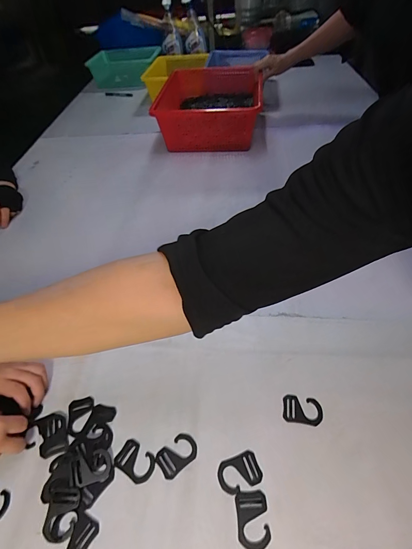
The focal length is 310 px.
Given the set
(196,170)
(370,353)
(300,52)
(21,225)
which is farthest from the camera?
(300,52)

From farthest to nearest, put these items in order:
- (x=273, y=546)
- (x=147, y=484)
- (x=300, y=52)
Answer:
1. (x=300, y=52)
2. (x=147, y=484)
3. (x=273, y=546)

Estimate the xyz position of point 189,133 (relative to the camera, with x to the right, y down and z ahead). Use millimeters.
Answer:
(-45, -388, 842)

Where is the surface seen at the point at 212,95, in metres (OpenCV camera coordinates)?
(0.023, -0.601, 1.026)

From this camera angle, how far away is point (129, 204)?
0.763 metres

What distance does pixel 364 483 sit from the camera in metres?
0.350

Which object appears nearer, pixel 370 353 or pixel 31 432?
pixel 31 432

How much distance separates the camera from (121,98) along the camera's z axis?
50.19 inches

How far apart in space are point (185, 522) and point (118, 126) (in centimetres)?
112.3

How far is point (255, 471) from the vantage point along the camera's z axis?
0.363 m

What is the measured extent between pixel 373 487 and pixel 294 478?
8.8 centimetres

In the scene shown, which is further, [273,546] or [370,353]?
[370,353]

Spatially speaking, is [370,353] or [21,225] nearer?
[370,353]

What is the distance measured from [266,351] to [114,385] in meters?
0.231

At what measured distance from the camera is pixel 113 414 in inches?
16.51

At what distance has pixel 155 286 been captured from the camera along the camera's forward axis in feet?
0.844

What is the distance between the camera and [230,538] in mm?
325

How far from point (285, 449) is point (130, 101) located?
4.418ft

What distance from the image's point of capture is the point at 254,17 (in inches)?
66.21

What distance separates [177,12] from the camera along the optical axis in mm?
1432

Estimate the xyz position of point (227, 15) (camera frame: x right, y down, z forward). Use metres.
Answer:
(0.109, -1.320, 1.554)

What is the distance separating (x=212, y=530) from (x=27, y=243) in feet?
2.072

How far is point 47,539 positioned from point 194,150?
869 millimetres
